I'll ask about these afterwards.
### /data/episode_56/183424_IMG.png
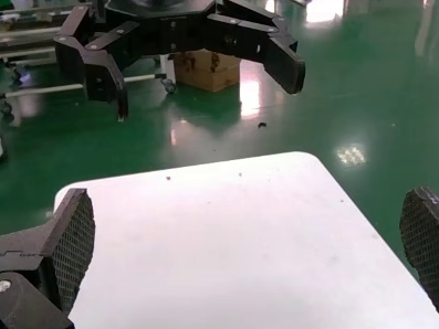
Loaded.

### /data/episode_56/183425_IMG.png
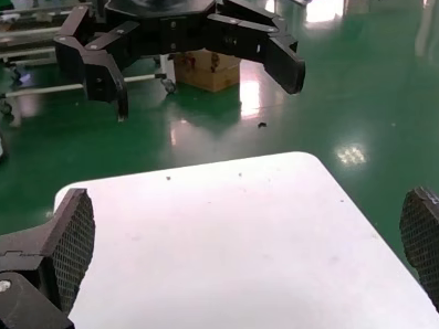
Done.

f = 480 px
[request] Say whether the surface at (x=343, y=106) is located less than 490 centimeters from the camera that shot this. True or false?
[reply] true
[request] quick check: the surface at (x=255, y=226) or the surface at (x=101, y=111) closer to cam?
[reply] surface at (x=255, y=226)
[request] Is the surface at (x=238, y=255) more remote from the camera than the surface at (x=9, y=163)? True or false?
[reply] false
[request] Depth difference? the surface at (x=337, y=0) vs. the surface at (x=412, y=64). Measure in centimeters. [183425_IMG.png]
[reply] 119
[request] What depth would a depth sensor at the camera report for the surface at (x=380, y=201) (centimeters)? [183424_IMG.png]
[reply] 172
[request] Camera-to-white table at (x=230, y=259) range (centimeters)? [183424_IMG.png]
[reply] 75
